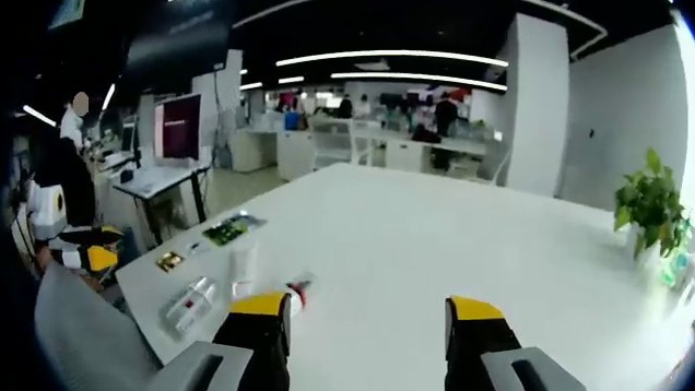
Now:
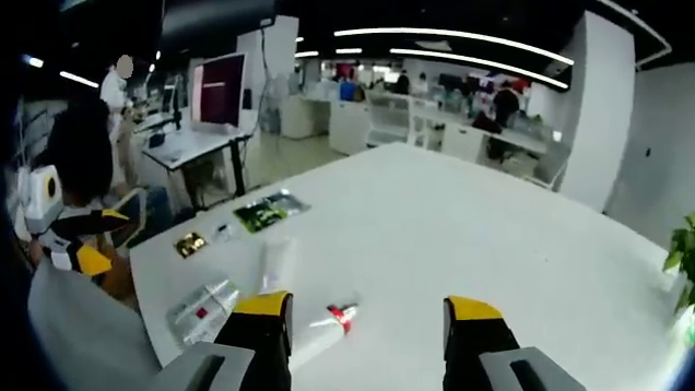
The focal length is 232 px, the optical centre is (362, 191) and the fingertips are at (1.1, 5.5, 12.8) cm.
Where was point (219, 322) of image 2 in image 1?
[203, 310]
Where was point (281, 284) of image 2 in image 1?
[251, 280]
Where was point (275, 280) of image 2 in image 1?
[245, 277]
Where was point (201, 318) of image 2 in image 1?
[189, 307]
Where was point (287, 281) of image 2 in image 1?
[254, 276]
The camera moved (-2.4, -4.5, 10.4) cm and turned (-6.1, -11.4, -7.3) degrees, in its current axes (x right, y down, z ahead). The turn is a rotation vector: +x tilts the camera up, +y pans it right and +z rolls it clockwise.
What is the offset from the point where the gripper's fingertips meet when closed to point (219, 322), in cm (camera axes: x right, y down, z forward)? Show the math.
In image 1: (203, 310)
Lens distortion: too large to triangulate
Depth ≈ 23.1 cm
Right of the camera ≈ -19.4 cm
Down from the camera ≈ 17.7 cm
From the fingertips = (right, down, depth) − fingertips = (-19.4, 17.7, 23.1) − (1.1, 5.5, 12.8) = (-20.5, 12.2, 10.3) cm
If I closed now, would that point be between the fingertips? no
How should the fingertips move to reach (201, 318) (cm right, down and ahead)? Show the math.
In image 1: (189, 307)
Lens distortion: too large to triangulate
Depth ≈ 21.1 cm
Right of the camera ≈ -20.7 cm
Down from the camera ≈ 16.4 cm
From the fingertips = (right, down, depth) − fingertips = (-20.7, 16.4, 21.1) − (1.1, 5.5, 12.8) = (-21.8, 10.9, 8.3) cm
If I closed now, would that point be between the fingertips? no
